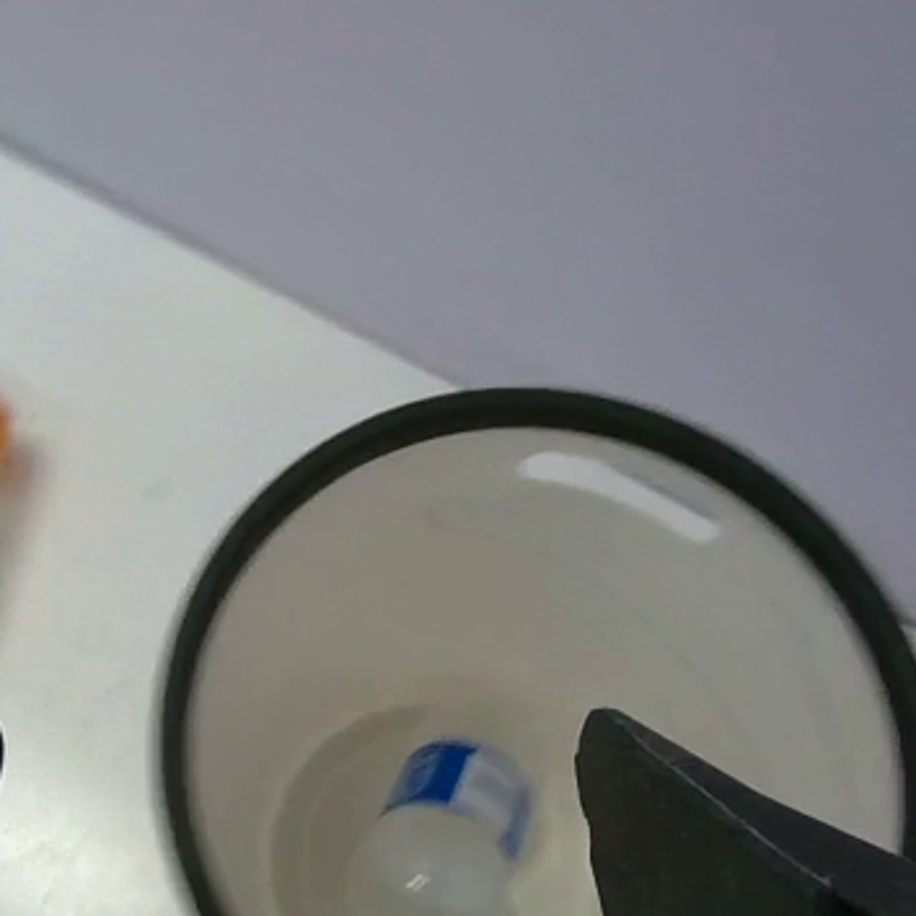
Input: How far in front of the end effector tip, along its axis, is the bin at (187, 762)? No need to be exact.
Output: 46 millimeters
Input: How far does the bin sit to either side of the jaws? No need to be exact.
Output: left by 27 millimeters
